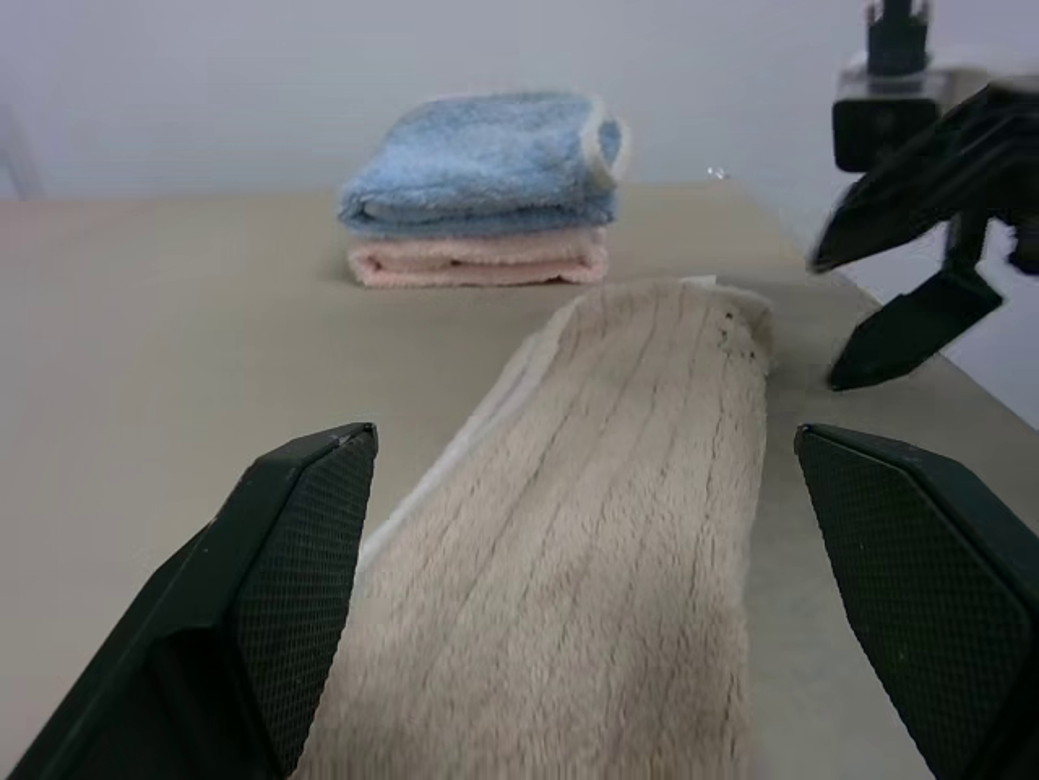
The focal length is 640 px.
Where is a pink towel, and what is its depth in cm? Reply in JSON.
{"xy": [572, 255], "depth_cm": 38.1}
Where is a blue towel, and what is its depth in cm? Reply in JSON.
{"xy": [528, 161], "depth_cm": 33.2}
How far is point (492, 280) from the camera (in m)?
0.377
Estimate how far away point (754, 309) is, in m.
0.284
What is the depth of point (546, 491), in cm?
18.6
